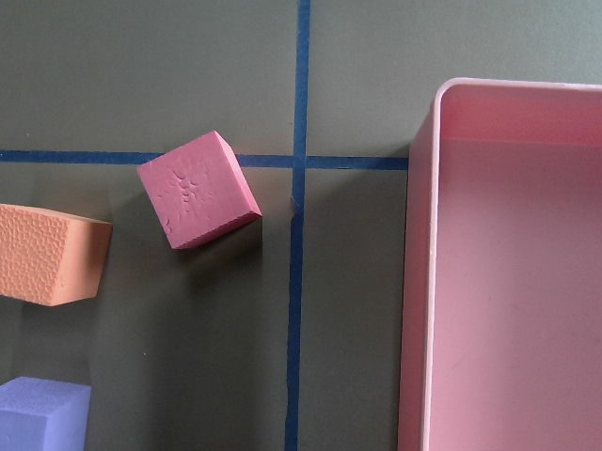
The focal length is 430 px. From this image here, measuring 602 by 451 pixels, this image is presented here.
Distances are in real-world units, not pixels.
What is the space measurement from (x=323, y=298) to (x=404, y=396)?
0.305 ft

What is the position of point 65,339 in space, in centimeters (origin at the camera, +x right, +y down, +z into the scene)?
(-19.1, 9.4, 35.1)

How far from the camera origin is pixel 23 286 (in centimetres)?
29.1

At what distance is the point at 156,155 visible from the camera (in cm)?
35.4

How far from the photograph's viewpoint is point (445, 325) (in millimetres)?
340

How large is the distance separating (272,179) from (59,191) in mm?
174

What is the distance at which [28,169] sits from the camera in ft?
1.17

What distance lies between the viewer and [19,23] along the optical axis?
36.1 cm

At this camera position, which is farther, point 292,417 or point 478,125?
point 292,417

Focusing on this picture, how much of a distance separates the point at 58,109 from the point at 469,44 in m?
0.34

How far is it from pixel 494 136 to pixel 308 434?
0.27m

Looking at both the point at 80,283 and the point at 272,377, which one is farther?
the point at 272,377

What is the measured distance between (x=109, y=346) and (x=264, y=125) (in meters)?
0.22

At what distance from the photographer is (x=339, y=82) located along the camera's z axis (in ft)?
1.16

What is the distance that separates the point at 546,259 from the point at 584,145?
9.5cm

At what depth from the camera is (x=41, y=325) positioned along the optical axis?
352 mm

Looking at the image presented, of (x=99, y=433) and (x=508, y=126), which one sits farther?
(x=99, y=433)

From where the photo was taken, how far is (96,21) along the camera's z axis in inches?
14.15

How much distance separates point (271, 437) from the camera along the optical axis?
0.34 m

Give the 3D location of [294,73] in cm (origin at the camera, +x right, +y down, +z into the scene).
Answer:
(-0.6, -12.2, 35.3)

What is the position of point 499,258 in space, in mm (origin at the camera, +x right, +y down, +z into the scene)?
(155, 27, 341)
